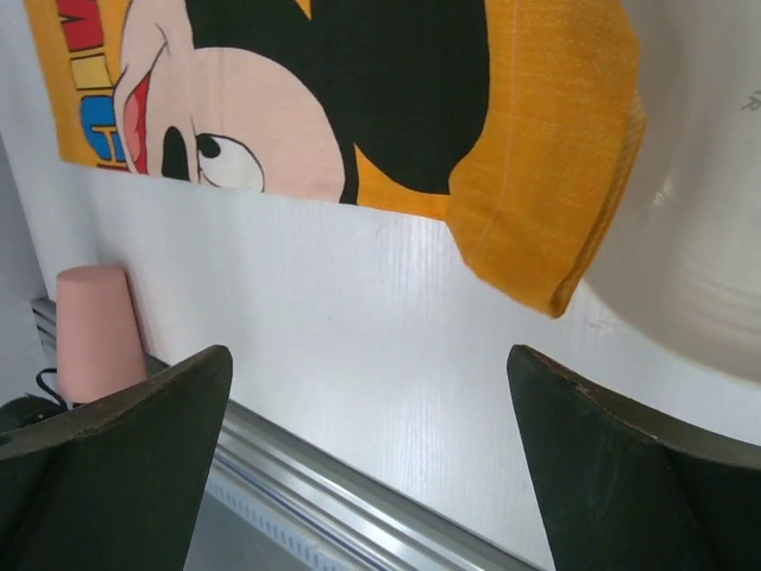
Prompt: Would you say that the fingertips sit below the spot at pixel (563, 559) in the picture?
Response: No.

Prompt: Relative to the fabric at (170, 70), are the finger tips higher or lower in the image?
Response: Lower.

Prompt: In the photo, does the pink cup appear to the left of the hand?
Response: Yes.

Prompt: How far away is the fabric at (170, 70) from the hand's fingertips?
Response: 31.1cm.

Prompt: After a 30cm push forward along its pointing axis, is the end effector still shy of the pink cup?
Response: No.

